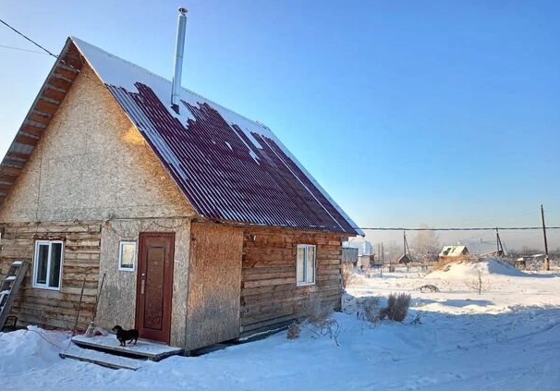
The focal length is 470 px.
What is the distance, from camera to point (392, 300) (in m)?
14.1

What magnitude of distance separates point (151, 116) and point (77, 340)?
544 cm

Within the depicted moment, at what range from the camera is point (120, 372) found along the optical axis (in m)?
8.33

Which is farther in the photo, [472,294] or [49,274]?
[472,294]

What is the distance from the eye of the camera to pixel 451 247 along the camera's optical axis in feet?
191

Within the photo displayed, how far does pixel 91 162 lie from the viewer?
11.7 metres

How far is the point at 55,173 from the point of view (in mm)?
12476

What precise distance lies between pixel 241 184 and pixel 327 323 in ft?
13.8

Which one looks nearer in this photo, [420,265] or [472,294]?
[472,294]

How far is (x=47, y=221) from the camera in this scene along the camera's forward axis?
41.2 ft

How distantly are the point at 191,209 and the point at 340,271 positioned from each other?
8.26 meters

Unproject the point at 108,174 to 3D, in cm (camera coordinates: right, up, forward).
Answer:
(-413, 51, 1130)

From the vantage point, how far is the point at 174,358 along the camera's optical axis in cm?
907

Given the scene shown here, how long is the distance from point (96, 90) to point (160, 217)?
400 centimetres

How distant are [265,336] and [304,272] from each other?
9.45 feet

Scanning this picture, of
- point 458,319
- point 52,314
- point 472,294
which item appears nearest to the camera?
point 52,314

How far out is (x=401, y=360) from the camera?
9586 mm

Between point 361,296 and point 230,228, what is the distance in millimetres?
13503

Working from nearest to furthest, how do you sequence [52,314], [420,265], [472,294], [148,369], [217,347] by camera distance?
[148,369], [217,347], [52,314], [472,294], [420,265]

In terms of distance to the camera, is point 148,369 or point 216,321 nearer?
point 148,369

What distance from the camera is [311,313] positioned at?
1264cm

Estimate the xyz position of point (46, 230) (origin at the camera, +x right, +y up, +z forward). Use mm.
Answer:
(-6276, -945, 12642)

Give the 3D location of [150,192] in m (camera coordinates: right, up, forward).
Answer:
(-2.89, 0.06, 10.42)
